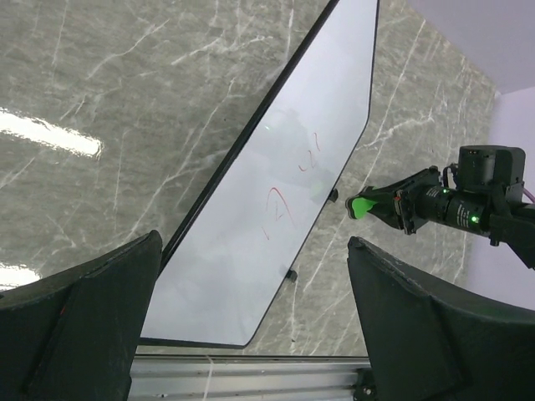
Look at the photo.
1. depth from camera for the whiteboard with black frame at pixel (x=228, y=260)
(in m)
0.293
